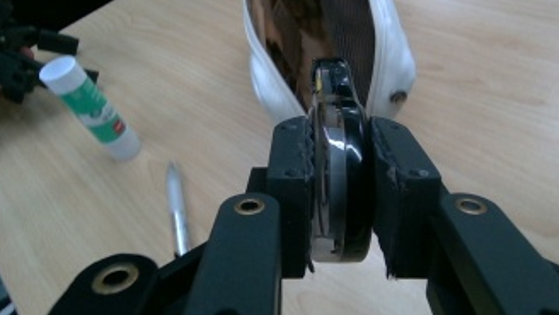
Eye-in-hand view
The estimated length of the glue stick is 10 cm.
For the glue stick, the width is 2 cm.
